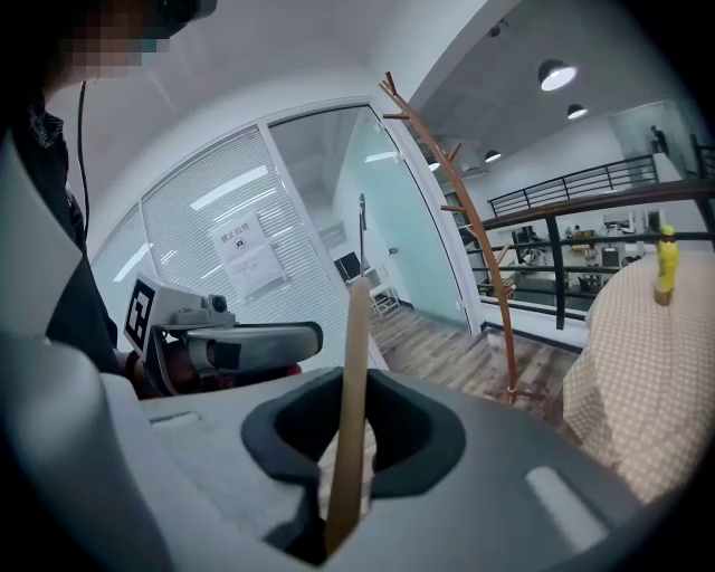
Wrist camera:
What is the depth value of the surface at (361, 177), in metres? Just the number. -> 1.913
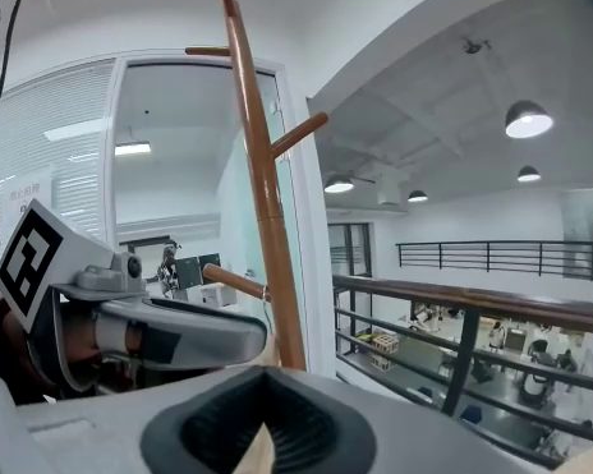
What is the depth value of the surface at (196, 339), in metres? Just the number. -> 0.090
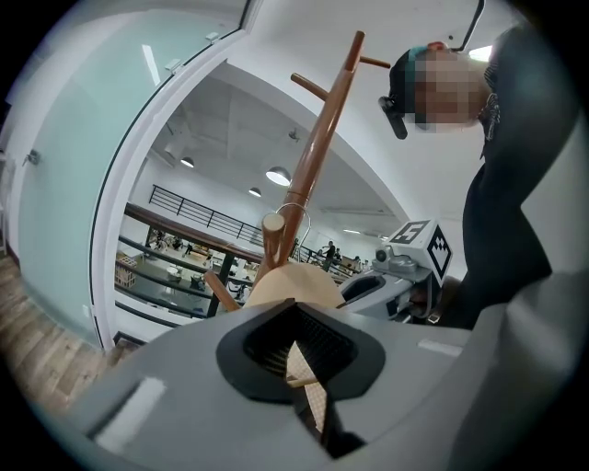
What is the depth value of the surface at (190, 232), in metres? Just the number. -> 0.768
